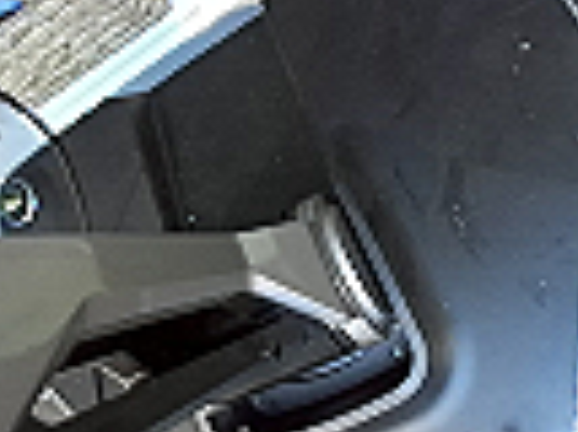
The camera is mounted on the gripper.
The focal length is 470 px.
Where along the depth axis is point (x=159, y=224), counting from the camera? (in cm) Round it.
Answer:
51 cm
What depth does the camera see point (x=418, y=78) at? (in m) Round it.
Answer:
0.41 m
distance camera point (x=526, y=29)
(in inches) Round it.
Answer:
15 in
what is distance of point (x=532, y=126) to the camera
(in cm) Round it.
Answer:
37 cm
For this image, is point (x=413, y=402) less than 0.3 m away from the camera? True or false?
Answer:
false
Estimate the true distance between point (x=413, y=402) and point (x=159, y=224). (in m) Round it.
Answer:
0.31 m
